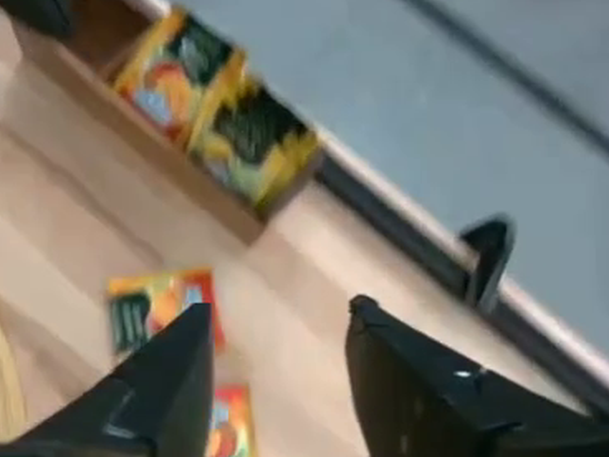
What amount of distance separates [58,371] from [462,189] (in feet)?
4.216

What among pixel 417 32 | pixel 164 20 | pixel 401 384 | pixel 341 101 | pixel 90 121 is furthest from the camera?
pixel 417 32

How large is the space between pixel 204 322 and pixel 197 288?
295 millimetres

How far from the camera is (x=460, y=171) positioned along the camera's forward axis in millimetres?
1494

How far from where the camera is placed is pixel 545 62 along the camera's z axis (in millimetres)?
1709

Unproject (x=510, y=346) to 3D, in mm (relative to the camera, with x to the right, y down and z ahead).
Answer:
(157, 91, 434)

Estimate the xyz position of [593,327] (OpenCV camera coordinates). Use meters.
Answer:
(0.715, 0.247, 1.429)

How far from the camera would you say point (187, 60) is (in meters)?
0.372

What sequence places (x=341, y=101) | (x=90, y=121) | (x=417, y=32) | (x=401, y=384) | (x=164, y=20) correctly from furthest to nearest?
(x=417, y=32) → (x=341, y=101) → (x=90, y=121) → (x=164, y=20) → (x=401, y=384)

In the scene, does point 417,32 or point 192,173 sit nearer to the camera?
point 192,173

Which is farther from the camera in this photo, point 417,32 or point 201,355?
point 417,32

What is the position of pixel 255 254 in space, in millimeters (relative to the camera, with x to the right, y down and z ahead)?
(-38, 19, 407)

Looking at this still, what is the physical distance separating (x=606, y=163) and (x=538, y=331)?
140.1 cm

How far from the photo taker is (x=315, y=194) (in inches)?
17.12

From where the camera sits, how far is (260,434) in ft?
1.202

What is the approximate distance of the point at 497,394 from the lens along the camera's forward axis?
0.071 m

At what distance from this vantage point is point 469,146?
1.531m

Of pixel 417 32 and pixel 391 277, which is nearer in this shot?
pixel 391 277

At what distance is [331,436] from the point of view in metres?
0.379

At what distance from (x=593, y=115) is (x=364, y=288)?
1536 millimetres

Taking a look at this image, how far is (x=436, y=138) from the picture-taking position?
4.967 feet

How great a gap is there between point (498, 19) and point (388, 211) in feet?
5.023

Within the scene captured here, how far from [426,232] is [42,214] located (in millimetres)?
291
